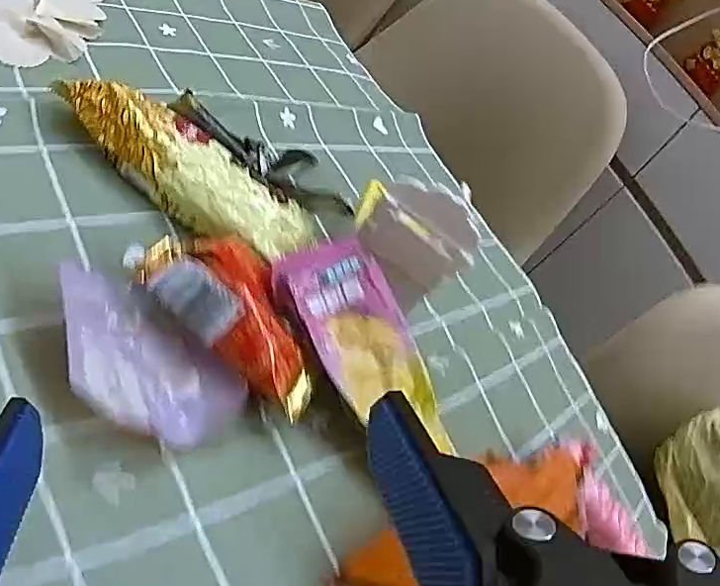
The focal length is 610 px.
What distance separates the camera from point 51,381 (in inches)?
7.86

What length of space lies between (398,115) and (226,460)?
1.159 ft

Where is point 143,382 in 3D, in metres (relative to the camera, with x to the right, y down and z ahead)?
(-0.081, 0.035, 0.219)

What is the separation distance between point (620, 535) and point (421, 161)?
0.314 meters

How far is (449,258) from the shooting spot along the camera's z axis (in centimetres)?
31.0

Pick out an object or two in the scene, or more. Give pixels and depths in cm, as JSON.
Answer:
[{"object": "gold bag", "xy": [197, 162], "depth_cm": 27.5}, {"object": "red-orange wrapper", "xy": [247, 331], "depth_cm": 23.2}, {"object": "lilac packet", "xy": [137, 371], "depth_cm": 21.9}]

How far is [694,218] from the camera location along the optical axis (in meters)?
0.915

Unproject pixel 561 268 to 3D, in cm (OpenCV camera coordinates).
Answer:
(37.7, -4.0, 108.6)

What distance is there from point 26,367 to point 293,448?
0.115 m

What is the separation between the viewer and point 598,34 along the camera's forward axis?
94.1 cm

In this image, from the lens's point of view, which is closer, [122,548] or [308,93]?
[122,548]

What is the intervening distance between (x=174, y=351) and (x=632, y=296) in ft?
3.140

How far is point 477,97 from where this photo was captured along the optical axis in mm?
918

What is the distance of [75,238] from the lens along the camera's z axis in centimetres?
24.1

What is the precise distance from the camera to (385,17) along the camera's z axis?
3.491ft

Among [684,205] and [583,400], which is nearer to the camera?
[583,400]

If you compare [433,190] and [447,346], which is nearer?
[433,190]

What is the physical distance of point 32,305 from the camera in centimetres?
21.1
